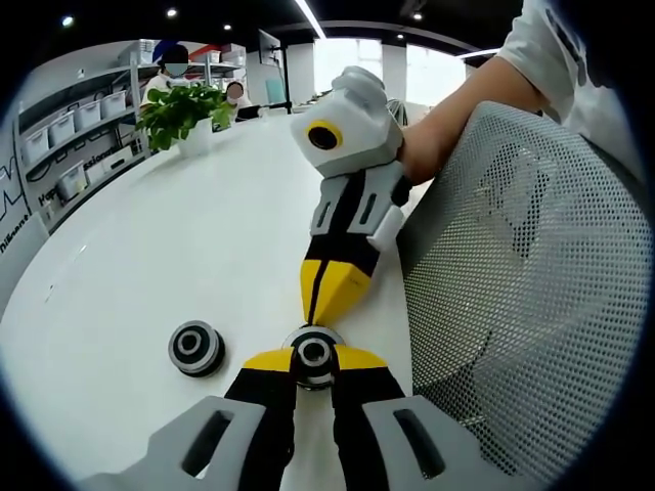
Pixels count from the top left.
Prompt: What depth would a depth sensor at the camera report for point x=188, y=189 (inches)? Answer in a sentence.
Response: In this image, the depth of point x=188, y=189 is roughly 14.8 in.

Prompt: Give me the depth of point x=457, y=274. (in inches) Answer in a sentence.
Response: In camera coordinates, point x=457, y=274 has a depth of 6.6 in.

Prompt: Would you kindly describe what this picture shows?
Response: Two grippers with yellow-tipped fingers meet at a small round black and silver part on a white table, with a similar part lying nearby, a grey mesh container on the right, and shelves and people in the background.

Prompt: Depth of the wheel seen at x=312, y=353 from the viewer (inches)? Answer in a sentence.
Response: In this image, the depth of the wheel seen at x=312, y=353 is roughly 4.7 in.

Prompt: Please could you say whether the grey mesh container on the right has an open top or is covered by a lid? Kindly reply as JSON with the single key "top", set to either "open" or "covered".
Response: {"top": "open"}

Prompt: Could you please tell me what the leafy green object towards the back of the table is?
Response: A potted plant

